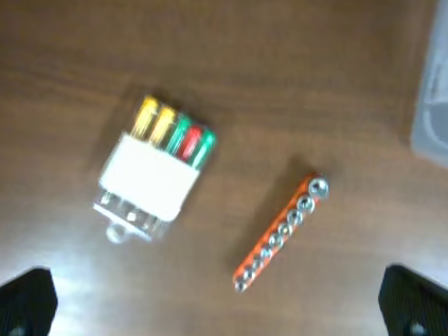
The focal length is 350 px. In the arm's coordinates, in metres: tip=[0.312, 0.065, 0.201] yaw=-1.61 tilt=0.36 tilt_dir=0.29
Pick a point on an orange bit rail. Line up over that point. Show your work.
Orange bit rail: at (283, 231)
Where the gripper would land: (248, 174)
Offset right in the picture ≈ 0.031 m
Offset up in the picture ≈ -0.046 m
Picture right, in the arm's axes = (cos(yaw), sin(yaw)) = (cos(-1.61), sin(-1.61)) = (-0.039, -0.999)
Picture up, in the arm's axes = (-sin(yaw), cos(yaw)) = (0.999, -0.039)
Move = offset right * picture right + offset up * picture up = 0.031 * (-0.039, -0.999) + (-0.046) * (0.999, -0.039) = (-0.047, -0.029) m
New position = tip + move = (0.312, 0.065) + (-0.047, -0.029) = (0.265, 0.036) m
Distance to move = sqrt((-0.047)^2 + (-0.029)^2) = 0.055 m
Lined up before the move (within 0.02 m)? 0.055 >= 0.02, so no
